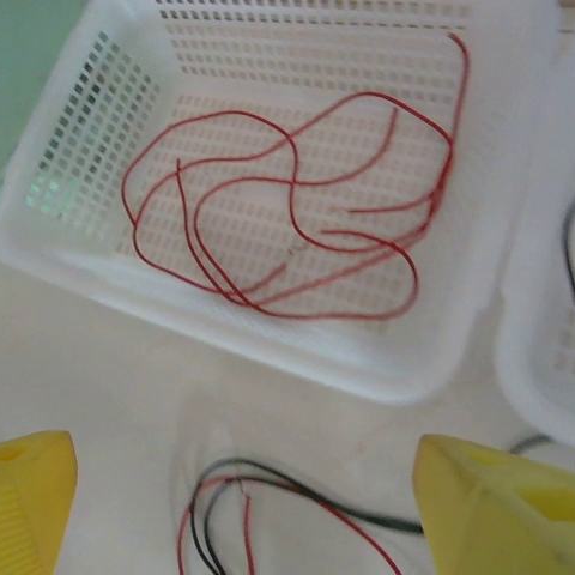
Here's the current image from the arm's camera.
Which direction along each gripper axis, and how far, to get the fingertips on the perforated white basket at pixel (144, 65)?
left by 9.4 centimeters, up by 6.1 centimeters, forward by 41.1 centimeters
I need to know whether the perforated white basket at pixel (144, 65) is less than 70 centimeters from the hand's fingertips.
yep
